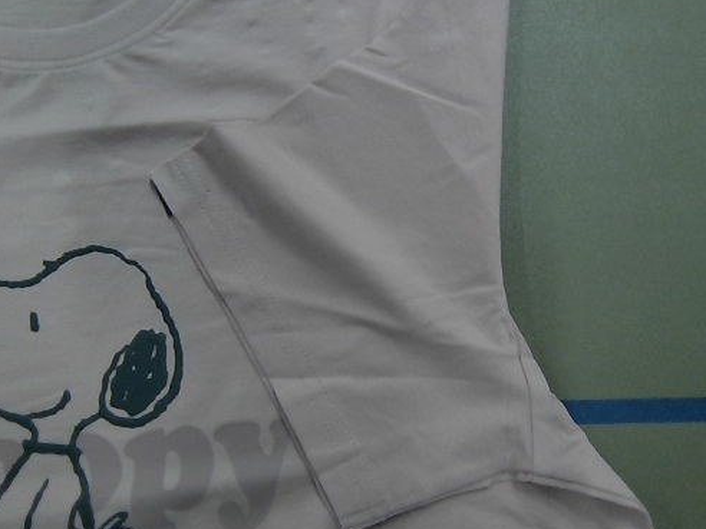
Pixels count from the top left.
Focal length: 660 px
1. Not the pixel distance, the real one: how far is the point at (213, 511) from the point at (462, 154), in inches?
About 7.2 inches
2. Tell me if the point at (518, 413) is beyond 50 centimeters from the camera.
Nope
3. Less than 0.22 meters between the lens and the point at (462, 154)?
Nope
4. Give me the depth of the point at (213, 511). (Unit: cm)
About 27.7 centimeters
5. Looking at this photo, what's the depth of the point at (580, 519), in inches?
About 10.3 inches
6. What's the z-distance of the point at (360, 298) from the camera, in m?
About 0.280 meters
